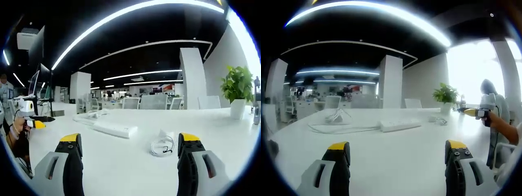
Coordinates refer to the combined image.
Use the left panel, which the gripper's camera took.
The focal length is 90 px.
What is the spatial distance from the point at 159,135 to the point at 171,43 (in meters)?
3.077

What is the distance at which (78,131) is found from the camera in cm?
32.9

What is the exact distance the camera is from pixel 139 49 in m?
2.864

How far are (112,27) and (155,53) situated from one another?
6.321ft

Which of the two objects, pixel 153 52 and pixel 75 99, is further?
pixel 75 99

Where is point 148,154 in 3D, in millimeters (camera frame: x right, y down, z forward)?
(51, 155, 193)

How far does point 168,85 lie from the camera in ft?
13.813

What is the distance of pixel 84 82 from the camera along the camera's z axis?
14.643 feet

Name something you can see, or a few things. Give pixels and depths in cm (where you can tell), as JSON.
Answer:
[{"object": "power strip", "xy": [115, 129], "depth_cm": 33.1}, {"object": "coiled cable", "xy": [162, 145]}, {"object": "plant", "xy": [237, 90]}]

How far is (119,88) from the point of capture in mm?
4808

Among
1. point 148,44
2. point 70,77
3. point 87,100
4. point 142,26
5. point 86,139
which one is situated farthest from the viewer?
point 70,77

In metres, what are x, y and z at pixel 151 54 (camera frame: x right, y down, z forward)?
(0.886, -1.750, 3.075)

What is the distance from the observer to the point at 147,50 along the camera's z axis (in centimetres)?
286.4

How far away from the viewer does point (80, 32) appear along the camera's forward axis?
5.373ft

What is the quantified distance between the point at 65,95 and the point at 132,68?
4722mm

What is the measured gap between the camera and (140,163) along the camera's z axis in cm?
16.4

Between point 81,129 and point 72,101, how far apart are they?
4785 mm

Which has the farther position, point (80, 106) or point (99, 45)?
point (80, 106)
